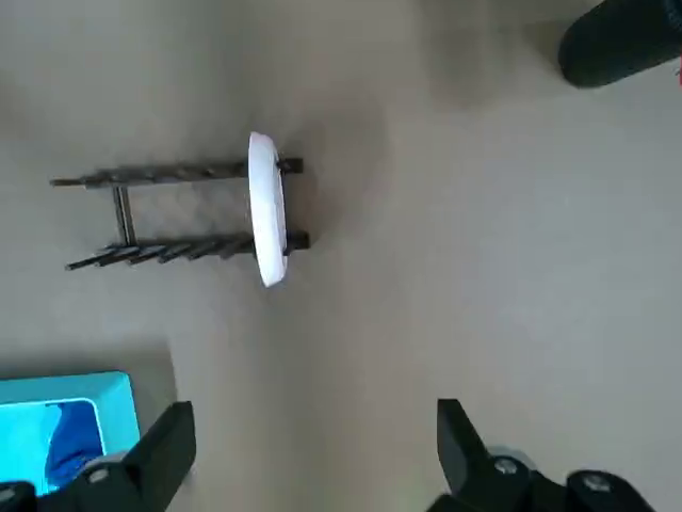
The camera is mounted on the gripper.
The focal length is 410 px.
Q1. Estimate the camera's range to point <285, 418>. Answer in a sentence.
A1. From the lens, point <285, 418> is about 65.5 centimetres away.

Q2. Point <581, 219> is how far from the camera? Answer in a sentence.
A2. Relative to the camera, point <581, 219> sits at a depth of 59.1 centimetres.

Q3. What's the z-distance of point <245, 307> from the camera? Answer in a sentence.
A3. Point <245, 307> sits 62.4 centimetres from the camera.

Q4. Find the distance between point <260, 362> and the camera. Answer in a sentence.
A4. From the lens, point <260, 362> is about 63.9 centimetres away.

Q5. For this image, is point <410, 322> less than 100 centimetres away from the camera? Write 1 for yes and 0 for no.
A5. 1

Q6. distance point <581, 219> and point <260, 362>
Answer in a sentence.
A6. The real-world distance between point <581, 219> and point <260, 362> is approximately 52.1 centimetres.

